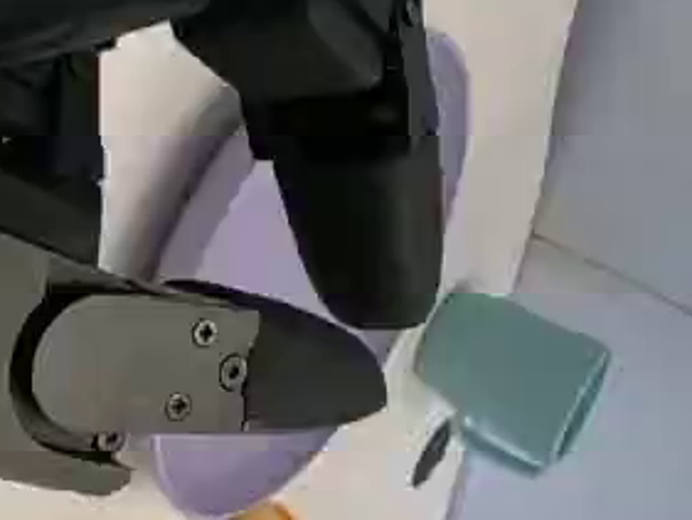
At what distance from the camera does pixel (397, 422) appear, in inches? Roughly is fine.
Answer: About 24 inches from the camera.
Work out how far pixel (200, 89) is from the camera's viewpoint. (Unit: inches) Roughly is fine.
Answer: The depth is 11 inches.
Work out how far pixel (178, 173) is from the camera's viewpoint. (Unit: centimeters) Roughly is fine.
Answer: 29 centimeters from the camera.
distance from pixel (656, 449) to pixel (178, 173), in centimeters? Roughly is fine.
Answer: 51 centimeters or so.
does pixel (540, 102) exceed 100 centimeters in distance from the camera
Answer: no
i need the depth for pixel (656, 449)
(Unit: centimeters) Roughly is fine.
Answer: It's 70 centimeters away.
